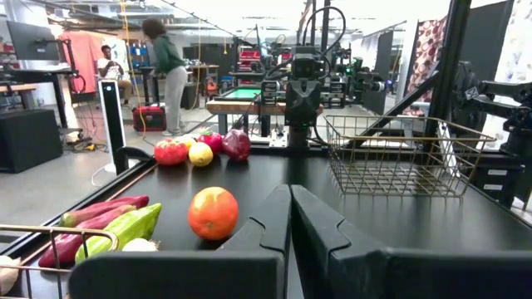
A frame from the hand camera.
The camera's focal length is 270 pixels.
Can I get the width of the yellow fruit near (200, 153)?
roughly 5.4 cm
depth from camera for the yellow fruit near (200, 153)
roughly 65.0 cm
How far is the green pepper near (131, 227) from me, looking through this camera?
roughly 34.6 cm
